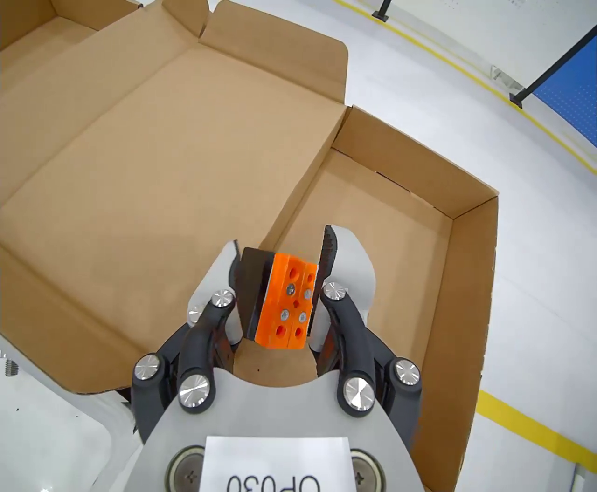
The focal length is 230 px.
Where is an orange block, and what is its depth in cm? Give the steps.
Position in the image: (287, 299)
Opposite edges: (277, 349), (299, 258)
Size in pixels = sqrt((299 - 277)**2 + (349 - 258)**2) = 94 px
Real size ~ 5.4 cm
Depth = focal length * real size / size in pixels = 230 * 5.4 / 94 = 13.2 cm
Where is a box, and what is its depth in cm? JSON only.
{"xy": [382, 224], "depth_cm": 28.3}
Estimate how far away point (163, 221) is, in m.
0.178
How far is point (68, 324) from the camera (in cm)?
13.5
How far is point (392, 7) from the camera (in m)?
1.628
